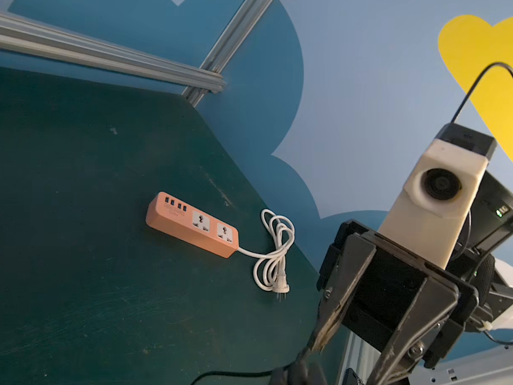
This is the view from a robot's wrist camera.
How much does the pink power strip measure along its longest side in meters? Leave out the unit.
0.155
Set the gripper width for the pink power strip: how wide is it in meters? Leave out the unit.
0.052
